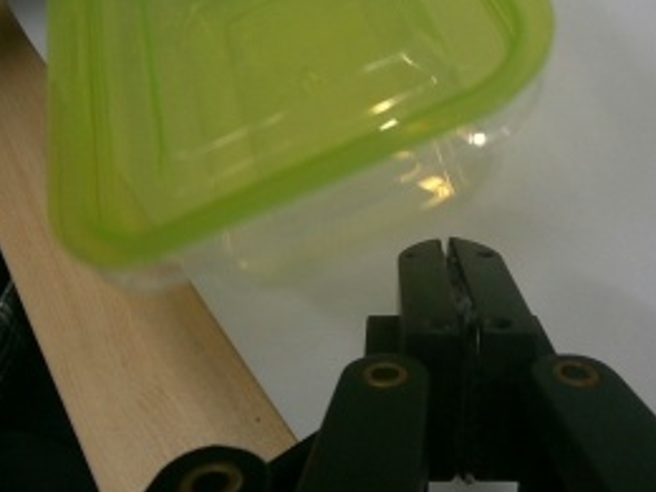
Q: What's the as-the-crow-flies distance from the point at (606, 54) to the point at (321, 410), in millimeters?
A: 126 mm
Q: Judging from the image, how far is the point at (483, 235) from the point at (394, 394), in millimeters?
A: 83 mm
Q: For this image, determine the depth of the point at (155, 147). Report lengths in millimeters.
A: 194 mm
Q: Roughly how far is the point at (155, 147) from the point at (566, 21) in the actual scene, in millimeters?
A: 139 mm
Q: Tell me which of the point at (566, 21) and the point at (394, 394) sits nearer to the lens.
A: the point at (394, 394)
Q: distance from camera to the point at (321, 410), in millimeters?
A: 138 mm
